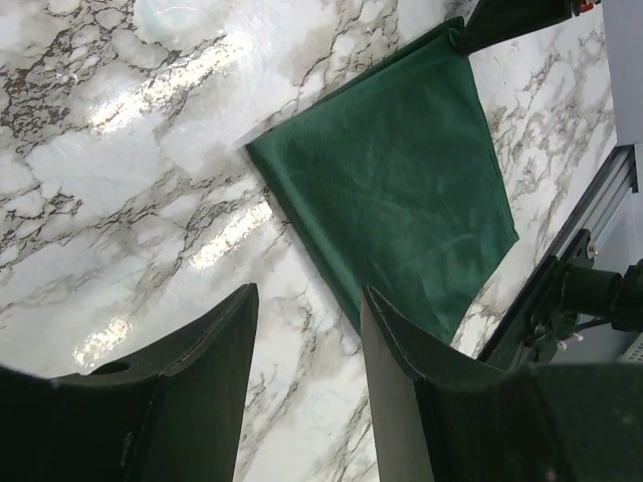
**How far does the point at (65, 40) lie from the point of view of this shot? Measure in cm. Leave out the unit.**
17.7

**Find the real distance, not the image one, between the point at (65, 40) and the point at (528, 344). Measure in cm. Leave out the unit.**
53.8

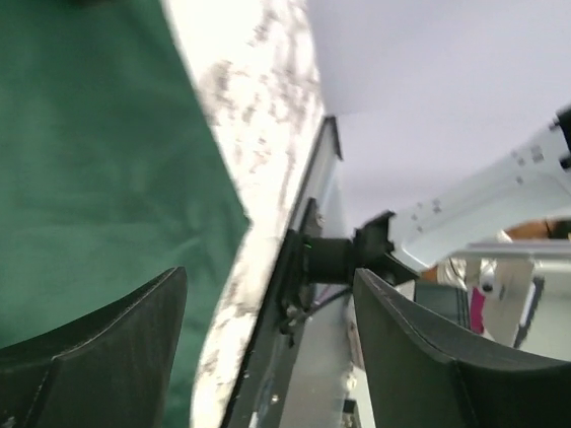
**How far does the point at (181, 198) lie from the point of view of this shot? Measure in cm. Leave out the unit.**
26.4

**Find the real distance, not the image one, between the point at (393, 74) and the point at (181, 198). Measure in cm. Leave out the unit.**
49.3

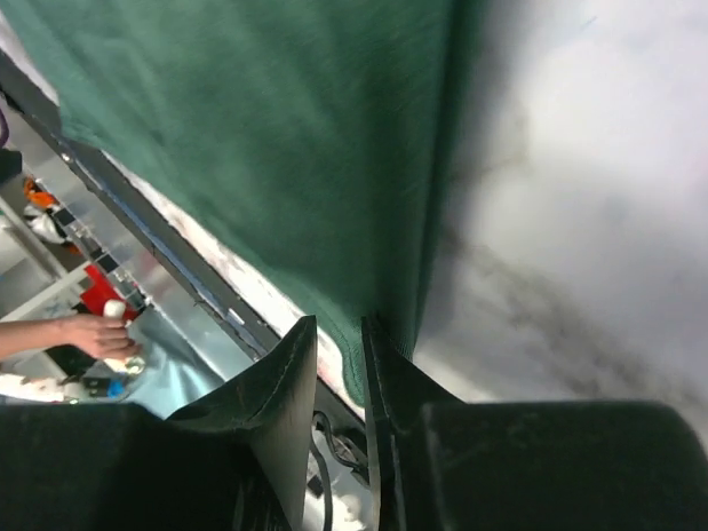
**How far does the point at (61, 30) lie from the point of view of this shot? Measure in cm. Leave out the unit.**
18.5

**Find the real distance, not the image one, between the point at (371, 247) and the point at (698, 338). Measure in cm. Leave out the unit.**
7.6

